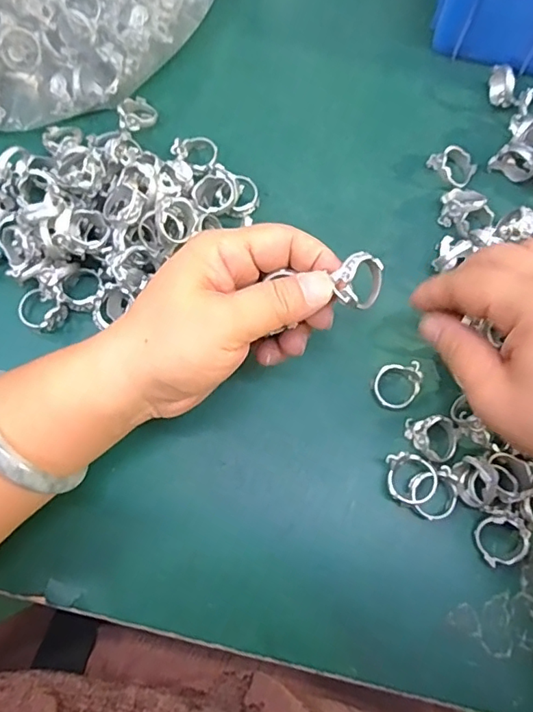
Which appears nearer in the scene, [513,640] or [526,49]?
[513,640]

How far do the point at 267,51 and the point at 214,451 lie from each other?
28.0 cm

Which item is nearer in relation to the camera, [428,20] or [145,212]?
[145,212]

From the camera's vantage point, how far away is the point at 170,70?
0.361m

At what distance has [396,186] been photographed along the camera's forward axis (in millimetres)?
340

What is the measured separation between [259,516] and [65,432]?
0.114 m

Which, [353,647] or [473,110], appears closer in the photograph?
[353,647]

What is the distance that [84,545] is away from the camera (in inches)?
10.87

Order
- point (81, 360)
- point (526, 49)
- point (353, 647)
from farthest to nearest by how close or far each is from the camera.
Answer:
1. point (526, 49)
2. point (353, 647)
3. point (81, 360)

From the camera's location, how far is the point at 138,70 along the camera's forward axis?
13.68 inches

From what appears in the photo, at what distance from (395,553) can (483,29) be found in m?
0.331

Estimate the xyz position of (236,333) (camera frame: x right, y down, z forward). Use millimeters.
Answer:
(-13, -10, 217)

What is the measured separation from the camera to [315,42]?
0.373 meters

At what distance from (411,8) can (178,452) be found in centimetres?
35.1

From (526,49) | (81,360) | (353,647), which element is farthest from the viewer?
(526,49)

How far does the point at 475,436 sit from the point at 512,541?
59 millimetres

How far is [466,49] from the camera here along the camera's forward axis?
0.355 meters

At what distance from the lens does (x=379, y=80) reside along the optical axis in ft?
1.190

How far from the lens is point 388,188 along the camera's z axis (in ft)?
1.113

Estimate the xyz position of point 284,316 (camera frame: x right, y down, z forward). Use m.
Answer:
(0.008, -0.017, 0.228)

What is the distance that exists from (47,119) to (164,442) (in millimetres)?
223

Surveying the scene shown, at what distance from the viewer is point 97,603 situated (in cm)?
26.8

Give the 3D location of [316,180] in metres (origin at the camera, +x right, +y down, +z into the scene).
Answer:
(0.033, -0.115, 0.343)
